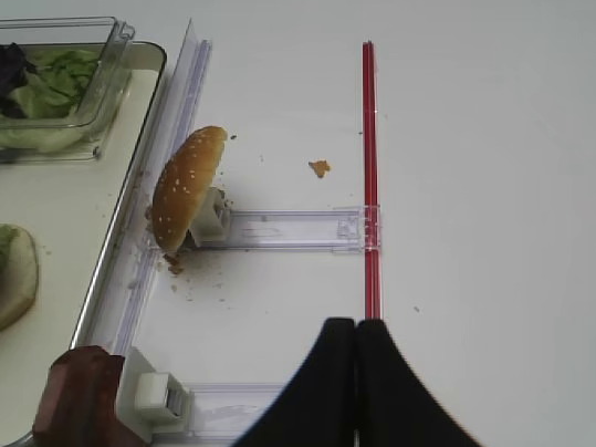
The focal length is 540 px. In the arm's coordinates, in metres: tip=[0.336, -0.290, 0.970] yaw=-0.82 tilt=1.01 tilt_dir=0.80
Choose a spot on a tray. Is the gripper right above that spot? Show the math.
Tray: at (70, 203)
Where the gripper would land: below the picture
Gap right in the picture ≈ -0.238 m
Gap up in the picture ≈ 0.213 m
Picture right, in the arm's axes = (cos(yaw), sin(yaw)) = (cos(-0.82), sin(-0.82)) = (0.682, -0.731)
Picture up, in the arm's axes = (-sin(yaw), cos(yaw)) = (0.731, 0.682)
Move = gap right · picture right + gap up · picture up = -0.238 · (0.682, -0.731) + 0.213 · (0.731, 0.682) = (-0.007, 0.319) m
New position = tip + move = (0.336, -0.290) + (-0.007, 0.319) = (0.329, 0.029) m
Distance to move = √((-0.007)² + 0.319²) = 0.319 m
Lined up (within 0.02 m)? 0.319 ≥ 0.02, so no
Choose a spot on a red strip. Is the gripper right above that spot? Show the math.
Red strip: at (372, 256)
Where the gripper would land: below the picture
Gap right in the picture ≈ -0.002 m
Gap up in the picture ≈ 0.163 m
Picture right, in the arm's axes = (cos(yaw), sin(yaw)) = (cos(-0.82), sin(-0.82)) = (0.682, -0.731)
Picture up, in the arm's axes = (-sin(yaw), cos(yaw)) = (0.731, 0.682)
Move = gap right · picture right + gap up · picture up = -0.002 · (0.682, -0.731) + 0.163 · (0.731, 0.682) = (0.118, 0.113) m
New position = tip + move = (0.336, -0.290) + (0.118, 0.113) = (0.454, -0.177) m
Distance to move = √(0.118² + 0.113²) = 0.163 m
Lined up (within 0.02 m)? 0.163 ≥ 0.02, so no
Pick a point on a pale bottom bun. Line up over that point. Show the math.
Pale bottom bun: at (20, 274)
Where the gripper would land: below the picture
Gap right in the picture ≈ -0.243 m
Gap up in the picture ≈ 0.142 m
Picture right, in the arm's axes = (cos(yaw), sin(yaw)) = (cos(-0.82), sin(-0.82)) = (0.682, -0.731)
Picture up, in the arm's axes = (-sin(yaw), cos(yaw)) = (0.731, 0.682)
Move = gap right · picture right + gap up · picture up = -0.243 · (0.682, -0.731) + 0.142 · (0.731, 0.682) = (-0.062, 0.274) m
New position = tip + move = (0.336, -0.290) + (-0.062, 0.274) = (0.274, -0.016) m
Distance to move = √((-0.062)² + 0.274²) = 0.281 m
Lined up before the move (within 0.02 m)? 0.281 ≥ 0.02, so no
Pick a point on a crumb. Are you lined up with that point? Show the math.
Crumb: at (321, 167)
Where the gripper would land: below the picture
Gap right in the picture ≈ -0.043 m
Gap up in the picture ≈ 0.250 m
Picture right, in the arm's axes = (cos(yaw), sin(yaw)) = (cos(-0.82), sin(-0.82)) = (0.682, -0.731)
Picture up, in the arm's axes = (-sin(yaw), cos(yaw)) = (0.731, 0.682)
Move = gap right · picture right + gap up · picture up = -0.043 · (0.682, -0.731) + 0.250 · (0.731, 0.682) = (0.153, 0.202) m
New position = tip + move = (0.336, -0.290) + (0.153, 0.202) = (0.489, -0.088) m
Distance to move = √(0.153² + 0.202²) = 0.253 m
Lined up (within 0.02 m)? 0.253 ≥ 0.02, so no
